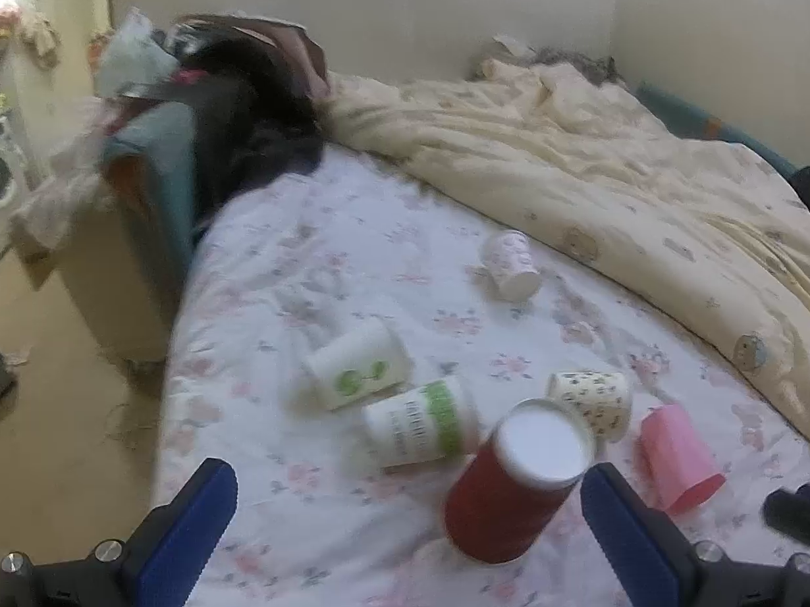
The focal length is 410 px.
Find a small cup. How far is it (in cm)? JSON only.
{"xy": [512, 265], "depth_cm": 47.8}
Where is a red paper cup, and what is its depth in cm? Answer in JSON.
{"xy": [508, 493], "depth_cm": 22.1}
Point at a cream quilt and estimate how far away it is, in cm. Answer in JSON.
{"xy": [667, 189], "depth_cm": 68.6}
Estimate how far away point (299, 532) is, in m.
0.29
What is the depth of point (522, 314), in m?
0.49
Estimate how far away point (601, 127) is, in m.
0.89
